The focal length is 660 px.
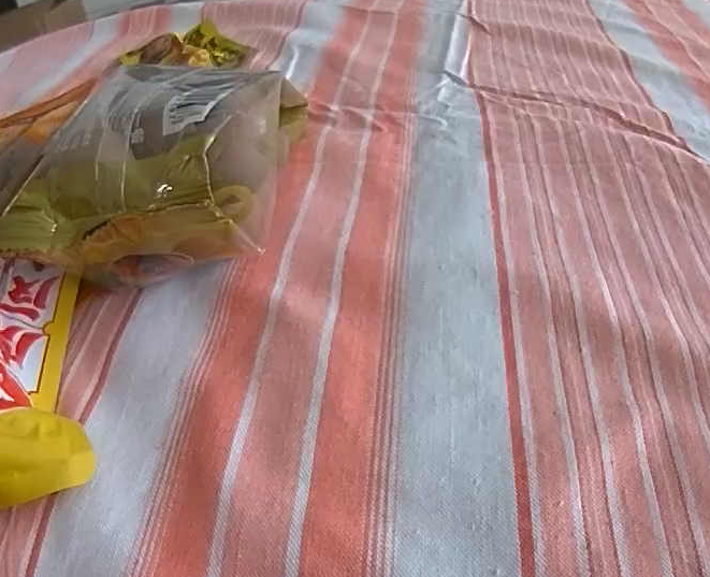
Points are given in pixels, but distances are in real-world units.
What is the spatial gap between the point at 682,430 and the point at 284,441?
0.093 m

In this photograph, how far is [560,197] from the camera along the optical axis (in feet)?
0.708

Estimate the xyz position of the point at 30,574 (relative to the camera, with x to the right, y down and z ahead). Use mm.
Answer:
(-76, 59, 128)

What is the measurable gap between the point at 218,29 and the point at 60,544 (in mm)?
370

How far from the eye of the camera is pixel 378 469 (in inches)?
5.50

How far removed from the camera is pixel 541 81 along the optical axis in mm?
297

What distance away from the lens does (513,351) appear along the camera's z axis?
0.531 feet

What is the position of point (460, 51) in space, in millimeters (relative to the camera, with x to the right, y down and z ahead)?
(51, -128, 335)

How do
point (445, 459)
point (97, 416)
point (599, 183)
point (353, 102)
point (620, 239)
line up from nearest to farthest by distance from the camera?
point (445, 459)
point (97, 416)
point (620, 239)
point (599, 183)
point (353, 102)

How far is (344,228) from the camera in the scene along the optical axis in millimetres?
212

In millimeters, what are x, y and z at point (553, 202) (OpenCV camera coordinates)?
(65, -30, 214)

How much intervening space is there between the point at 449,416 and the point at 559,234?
8.0 centimetres

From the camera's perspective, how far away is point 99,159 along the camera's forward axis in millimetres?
185

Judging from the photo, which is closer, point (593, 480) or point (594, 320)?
point (593, 480)

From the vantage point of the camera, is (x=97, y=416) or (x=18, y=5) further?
(x=18, y=5)

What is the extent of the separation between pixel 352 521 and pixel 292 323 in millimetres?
64

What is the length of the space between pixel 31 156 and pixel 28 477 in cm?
12.0

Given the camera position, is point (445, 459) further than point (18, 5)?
No

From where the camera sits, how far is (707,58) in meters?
0.329

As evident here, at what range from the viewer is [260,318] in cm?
18.3

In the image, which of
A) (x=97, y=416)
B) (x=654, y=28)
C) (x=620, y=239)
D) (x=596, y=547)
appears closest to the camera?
(x=596, y=547)

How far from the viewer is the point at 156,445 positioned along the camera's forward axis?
152mm

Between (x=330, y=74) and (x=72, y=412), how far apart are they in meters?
0.218
